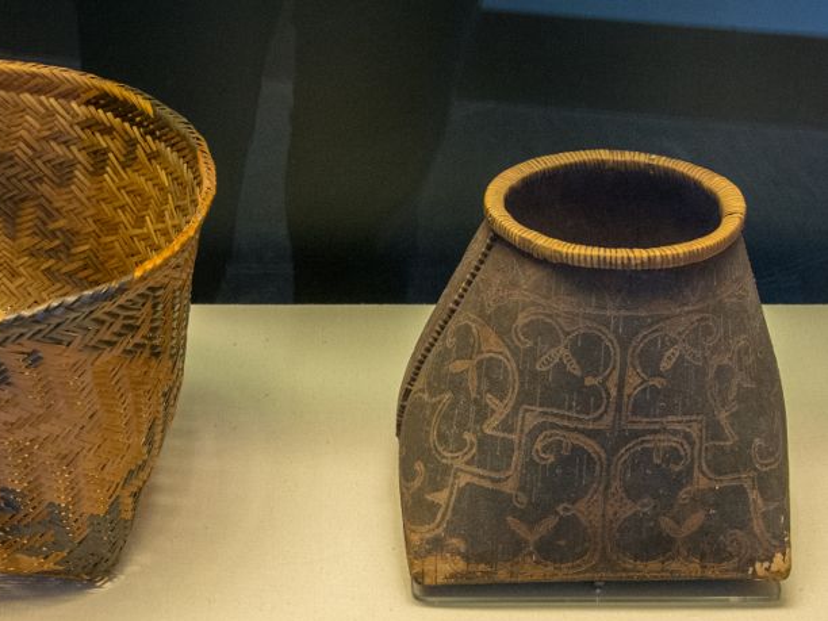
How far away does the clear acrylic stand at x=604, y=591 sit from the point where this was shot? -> 151 cm
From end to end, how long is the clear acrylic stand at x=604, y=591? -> 23 cm
